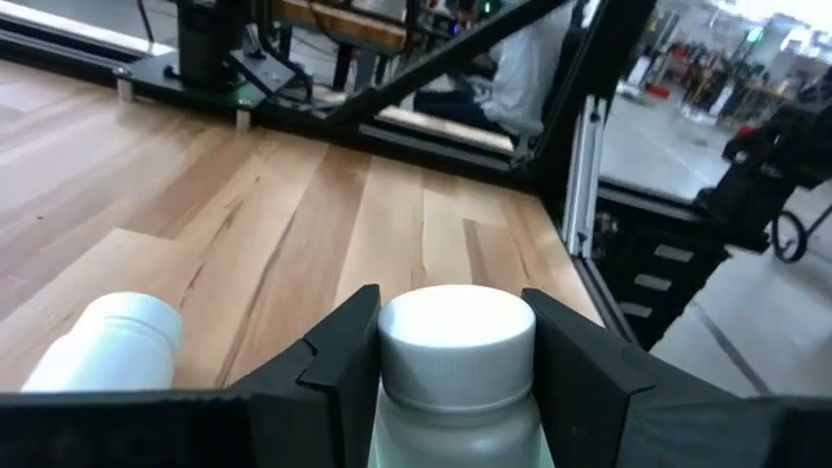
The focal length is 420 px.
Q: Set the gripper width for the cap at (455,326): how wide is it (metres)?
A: 0.032
